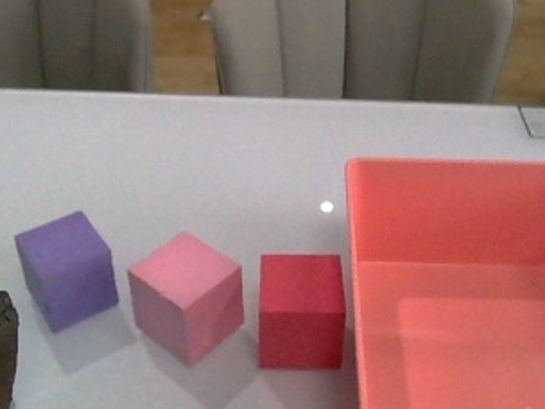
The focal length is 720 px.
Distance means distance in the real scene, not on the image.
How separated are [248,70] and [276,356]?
1.799ft

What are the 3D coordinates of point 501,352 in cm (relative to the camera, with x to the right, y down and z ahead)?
(17.3, 11.2, 55.2)

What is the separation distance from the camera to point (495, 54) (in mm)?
1011

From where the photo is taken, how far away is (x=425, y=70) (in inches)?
41.97

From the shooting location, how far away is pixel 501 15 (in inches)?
38.92

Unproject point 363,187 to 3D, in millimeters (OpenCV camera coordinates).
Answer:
(75, -15, 594)

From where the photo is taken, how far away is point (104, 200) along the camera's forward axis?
2.357 ft

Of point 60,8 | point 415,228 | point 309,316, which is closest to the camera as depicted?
point 309,316

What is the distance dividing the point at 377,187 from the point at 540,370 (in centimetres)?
18.5

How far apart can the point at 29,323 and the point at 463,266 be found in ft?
1.21

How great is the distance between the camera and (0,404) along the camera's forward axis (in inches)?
3.70

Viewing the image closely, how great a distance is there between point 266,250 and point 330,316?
0.16 metres

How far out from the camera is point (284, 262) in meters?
0.55

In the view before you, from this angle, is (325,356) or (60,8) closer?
(325,356)

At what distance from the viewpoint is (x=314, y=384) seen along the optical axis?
532 millimetres

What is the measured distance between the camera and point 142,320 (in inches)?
22.23

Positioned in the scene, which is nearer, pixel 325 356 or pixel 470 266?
pixel 325 356

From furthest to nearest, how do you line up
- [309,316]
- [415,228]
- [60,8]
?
1. [60,8]
2. [415,228]
3. [309,316]

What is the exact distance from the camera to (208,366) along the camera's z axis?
54.7 cm

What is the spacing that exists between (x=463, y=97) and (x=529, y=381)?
0.61 meters

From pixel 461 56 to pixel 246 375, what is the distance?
66.9 cm

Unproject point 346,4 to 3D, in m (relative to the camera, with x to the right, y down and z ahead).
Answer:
(0.109, -0.293, 1.033)
